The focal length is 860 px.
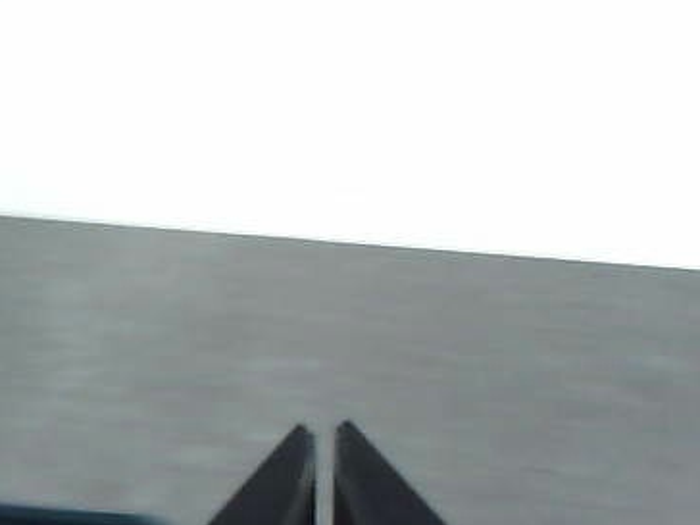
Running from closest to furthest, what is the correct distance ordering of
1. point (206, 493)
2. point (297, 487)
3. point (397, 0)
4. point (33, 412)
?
point (297, 487) → point (206, 493) → point (33, 412) → point (397, 0)

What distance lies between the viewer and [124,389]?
61.9cm

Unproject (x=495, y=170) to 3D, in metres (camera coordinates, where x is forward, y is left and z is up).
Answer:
(0.783, -0.130, 0.083)

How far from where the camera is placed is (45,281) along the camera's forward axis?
728 mm

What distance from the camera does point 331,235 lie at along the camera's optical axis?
82.1 centimetres

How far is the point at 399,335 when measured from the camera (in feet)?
2.30

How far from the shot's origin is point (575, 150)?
771 mm

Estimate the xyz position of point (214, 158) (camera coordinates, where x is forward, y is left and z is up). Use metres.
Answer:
(0.788, 0.124, 0.095)

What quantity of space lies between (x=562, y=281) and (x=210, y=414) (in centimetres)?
35.6

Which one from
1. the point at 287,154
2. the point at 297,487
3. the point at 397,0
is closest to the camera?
the point at 297,487

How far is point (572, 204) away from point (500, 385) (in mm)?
219

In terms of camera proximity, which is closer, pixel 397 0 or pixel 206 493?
pixel 206 493

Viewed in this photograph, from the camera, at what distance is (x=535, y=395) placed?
2.140ft

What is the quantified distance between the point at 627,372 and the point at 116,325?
403mm

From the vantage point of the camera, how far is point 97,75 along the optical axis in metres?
0.76

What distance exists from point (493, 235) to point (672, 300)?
0.542ft

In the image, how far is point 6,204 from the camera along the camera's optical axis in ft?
2.69

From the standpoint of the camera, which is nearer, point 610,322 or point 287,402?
point 287,402

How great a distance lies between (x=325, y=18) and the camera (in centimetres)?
72.3

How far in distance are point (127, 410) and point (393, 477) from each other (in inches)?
20.79

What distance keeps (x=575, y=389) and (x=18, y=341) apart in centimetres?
42.5

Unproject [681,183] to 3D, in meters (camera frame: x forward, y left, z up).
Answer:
(0.783, -0.294, 0.070)

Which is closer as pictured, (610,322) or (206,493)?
(206,493)
